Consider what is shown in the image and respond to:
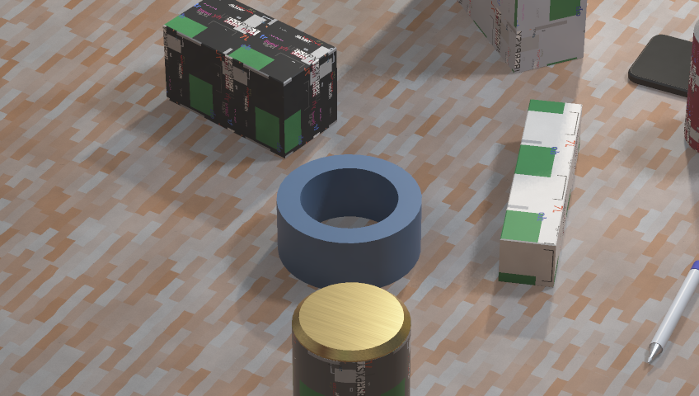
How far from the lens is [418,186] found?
78.81 inches

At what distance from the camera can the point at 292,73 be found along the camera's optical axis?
2.074m

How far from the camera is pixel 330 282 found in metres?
1.972

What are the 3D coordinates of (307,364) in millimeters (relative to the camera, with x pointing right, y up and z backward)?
(-23, -91, -1417)

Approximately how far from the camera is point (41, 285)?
1.983m

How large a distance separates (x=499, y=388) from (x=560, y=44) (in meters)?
0.423

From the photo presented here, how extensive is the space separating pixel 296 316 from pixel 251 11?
0.752 meters

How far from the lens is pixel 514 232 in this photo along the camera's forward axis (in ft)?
6.451

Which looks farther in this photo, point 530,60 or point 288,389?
point 530,60

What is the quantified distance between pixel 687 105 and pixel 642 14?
190 millimetres

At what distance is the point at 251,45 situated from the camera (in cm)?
210.6

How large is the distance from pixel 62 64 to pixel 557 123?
0.440 meters

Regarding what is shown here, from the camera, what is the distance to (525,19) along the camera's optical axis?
2.175 metres

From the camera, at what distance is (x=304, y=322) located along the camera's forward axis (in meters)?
1.421

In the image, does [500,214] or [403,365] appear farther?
[500,214]

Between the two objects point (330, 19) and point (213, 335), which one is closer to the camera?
point (213, 335)

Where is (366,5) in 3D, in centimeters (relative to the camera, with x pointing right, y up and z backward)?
(1.5, 17.1, -229.0)

